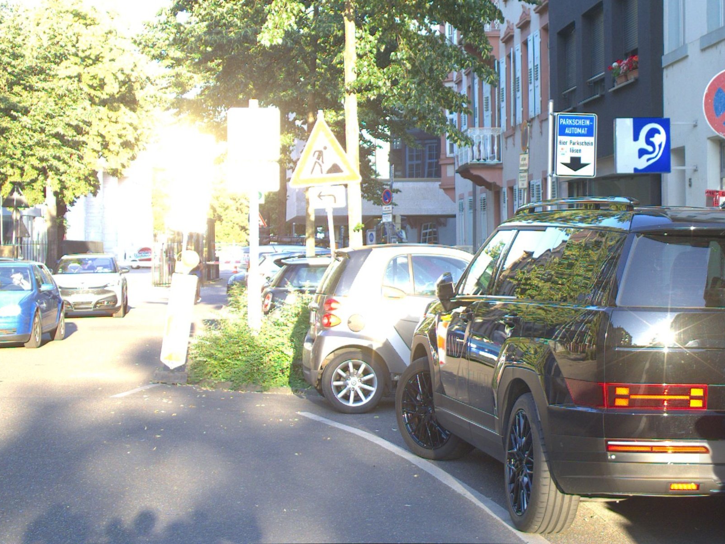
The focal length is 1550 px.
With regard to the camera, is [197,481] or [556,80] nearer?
[197,481]

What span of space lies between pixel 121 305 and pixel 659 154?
60.9 feet

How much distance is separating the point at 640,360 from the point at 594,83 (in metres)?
23.3

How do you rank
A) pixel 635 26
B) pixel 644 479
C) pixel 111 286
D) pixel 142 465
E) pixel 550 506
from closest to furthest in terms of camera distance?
pixel 644 479 → pixel 550 506 → pixel 142 465 → pixel 635 26 → pixel 111 286

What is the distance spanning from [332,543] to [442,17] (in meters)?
13.1

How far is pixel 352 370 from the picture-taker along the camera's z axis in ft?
46.6

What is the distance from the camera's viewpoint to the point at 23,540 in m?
7.98

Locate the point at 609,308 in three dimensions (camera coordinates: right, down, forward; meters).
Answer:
(1.16, 0.17, 7.32)

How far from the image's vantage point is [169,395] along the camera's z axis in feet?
53.2

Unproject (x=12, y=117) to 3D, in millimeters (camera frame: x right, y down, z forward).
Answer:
(-9767, -4291, 43367)

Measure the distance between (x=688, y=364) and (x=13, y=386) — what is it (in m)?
11.5

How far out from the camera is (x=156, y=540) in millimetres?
8037

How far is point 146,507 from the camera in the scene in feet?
29.8

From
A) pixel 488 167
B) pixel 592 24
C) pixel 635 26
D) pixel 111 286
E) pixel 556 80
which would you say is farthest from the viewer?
pixel 488 167

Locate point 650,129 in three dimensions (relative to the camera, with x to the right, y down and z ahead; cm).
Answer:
(419, -206, 2256)

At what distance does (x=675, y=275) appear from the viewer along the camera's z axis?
724cm

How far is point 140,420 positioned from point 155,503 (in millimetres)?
4417

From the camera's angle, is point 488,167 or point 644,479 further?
point 488,167

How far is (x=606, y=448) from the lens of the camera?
7192mm

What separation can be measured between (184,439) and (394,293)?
2847mm

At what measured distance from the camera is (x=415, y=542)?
7978 mm

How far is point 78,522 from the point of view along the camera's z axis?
8.49 meters

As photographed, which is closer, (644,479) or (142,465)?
(644,479)
